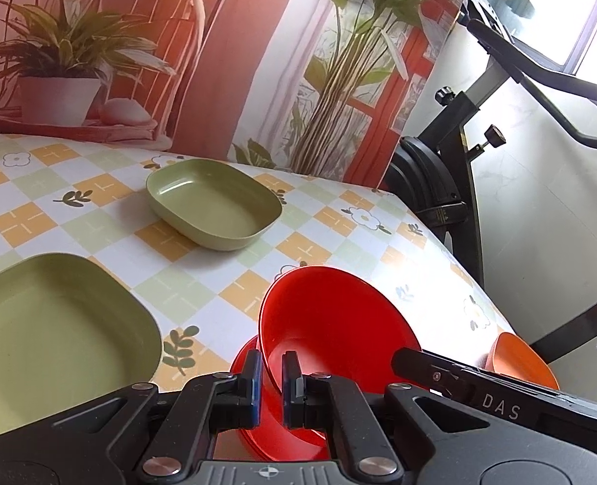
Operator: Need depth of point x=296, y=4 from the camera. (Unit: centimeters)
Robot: About 52.1 cm
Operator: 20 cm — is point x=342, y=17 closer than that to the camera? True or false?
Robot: False
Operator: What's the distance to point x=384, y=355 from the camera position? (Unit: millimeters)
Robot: About 215 mm
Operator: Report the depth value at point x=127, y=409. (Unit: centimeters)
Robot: About 7.4 cm
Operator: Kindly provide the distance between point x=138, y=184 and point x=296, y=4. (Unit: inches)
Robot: About 15.6 in
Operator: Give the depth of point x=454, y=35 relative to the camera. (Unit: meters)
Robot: About 1.041 m
